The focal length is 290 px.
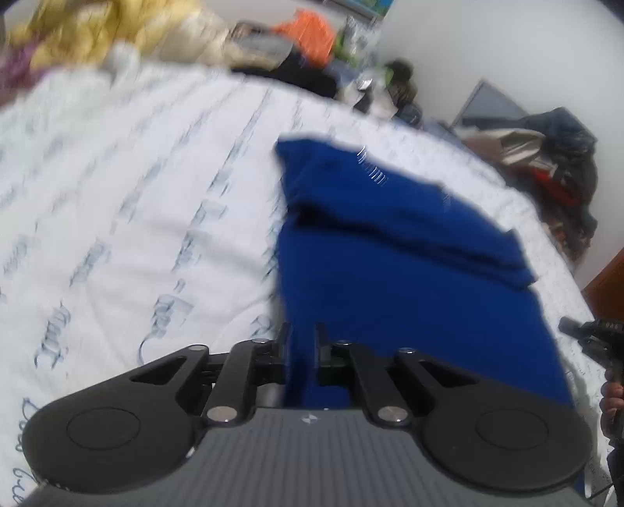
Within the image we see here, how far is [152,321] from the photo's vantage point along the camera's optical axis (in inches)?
6.11

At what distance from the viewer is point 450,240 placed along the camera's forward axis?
13.35 inches

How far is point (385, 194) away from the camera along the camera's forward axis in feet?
1.178

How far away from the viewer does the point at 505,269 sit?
0.364 metres

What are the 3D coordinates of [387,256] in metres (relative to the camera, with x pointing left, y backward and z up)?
(-0.078, -0.273, 0.004)

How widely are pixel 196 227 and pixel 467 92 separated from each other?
2694 millimetres

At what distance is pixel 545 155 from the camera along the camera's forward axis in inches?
47.97

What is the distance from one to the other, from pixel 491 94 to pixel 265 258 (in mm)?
2566

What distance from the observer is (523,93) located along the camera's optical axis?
1.497 meters

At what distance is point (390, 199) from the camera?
1.156ft

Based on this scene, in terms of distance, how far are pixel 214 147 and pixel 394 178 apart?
10.55 inches

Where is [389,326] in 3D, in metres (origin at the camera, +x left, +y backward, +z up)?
(-0.063, -0.215, -0.051)

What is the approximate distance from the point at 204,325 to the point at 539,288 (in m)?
0.548

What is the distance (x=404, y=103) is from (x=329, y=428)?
115.4 cm

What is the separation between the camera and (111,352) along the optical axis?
0.131 m

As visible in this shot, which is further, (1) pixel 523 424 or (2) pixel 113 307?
(2) pixel 113 307

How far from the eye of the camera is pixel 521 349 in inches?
10.37

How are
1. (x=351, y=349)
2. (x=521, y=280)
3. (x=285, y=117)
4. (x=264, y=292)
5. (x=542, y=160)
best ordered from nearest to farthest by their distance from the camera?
(x=351, y=349) → (x=264, y=292) → (x=521, y=280) → (x=285, y=117) → (x=542, y=160)

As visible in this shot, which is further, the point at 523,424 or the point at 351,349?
the point at 351,349

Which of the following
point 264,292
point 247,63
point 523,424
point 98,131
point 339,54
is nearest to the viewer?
point 523,424

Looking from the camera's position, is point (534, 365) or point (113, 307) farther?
point (534, 365)

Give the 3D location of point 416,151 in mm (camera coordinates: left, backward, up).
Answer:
(-252, -600, 254)

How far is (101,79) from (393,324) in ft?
1.810
